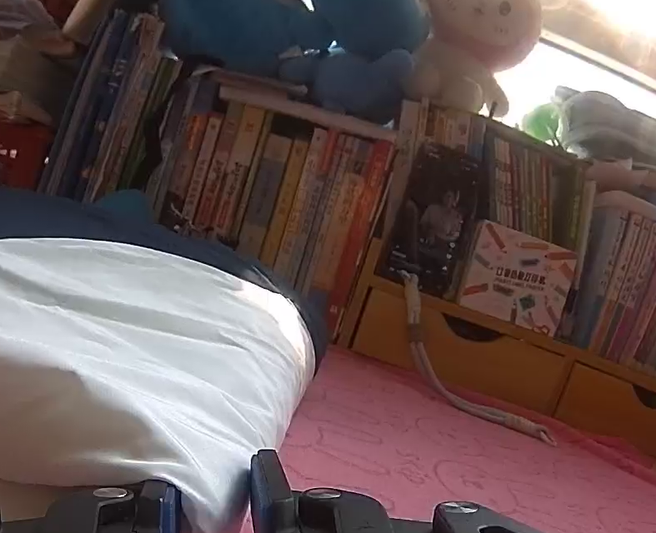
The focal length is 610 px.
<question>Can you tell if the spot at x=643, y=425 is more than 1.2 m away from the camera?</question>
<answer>No</answer>
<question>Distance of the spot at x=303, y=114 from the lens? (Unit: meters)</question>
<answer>0.661</answer>
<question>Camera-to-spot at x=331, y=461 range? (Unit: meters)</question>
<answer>0.333</answer>
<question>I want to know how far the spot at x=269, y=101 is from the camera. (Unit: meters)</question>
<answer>0.658</answer>
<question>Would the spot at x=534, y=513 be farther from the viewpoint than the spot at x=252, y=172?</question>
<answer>No</answer>
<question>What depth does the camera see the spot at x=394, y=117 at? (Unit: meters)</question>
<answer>0.705</answer>
